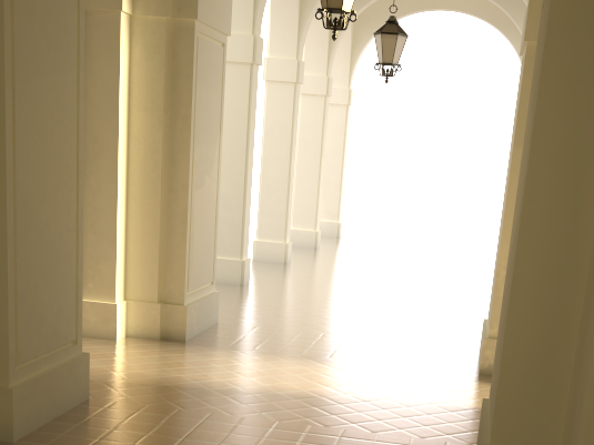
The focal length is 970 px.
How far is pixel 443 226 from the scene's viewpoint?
1446 inches

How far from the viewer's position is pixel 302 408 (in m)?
8.92

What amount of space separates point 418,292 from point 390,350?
5798 millimetres

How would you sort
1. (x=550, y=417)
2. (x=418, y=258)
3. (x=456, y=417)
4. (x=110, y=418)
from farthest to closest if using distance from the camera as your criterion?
1. (x=418, y=258)
2. (x=456, y=417)
3. (x=110, y=418)
4. (x=550, y=417)

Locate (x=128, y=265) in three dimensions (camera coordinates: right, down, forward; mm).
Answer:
(-1991, 516, 11719)

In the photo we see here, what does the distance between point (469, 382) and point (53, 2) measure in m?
5.66

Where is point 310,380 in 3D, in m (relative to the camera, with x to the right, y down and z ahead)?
(0.14, 1.63, 10.14)

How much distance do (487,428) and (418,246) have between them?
66.8 feet

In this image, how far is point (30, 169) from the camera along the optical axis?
758cm

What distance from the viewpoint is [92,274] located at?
37.7ft

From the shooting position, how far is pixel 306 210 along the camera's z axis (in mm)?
24466

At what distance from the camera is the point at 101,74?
11323mm

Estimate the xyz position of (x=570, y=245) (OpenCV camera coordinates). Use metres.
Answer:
(1.80, 0.15, 6.50)

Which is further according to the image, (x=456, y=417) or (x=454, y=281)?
(x=454, y=281)

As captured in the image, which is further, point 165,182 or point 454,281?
point 454,281

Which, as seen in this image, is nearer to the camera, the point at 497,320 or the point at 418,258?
the point at 497,320

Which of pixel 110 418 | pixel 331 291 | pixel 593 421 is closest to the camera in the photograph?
pixel 593 421

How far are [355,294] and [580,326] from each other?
1047 centimetres

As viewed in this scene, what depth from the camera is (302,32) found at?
2044 cm

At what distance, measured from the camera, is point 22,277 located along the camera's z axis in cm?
749

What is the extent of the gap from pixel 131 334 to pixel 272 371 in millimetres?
2173

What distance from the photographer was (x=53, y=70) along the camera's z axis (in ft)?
26.0

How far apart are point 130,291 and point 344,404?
362 centimetres
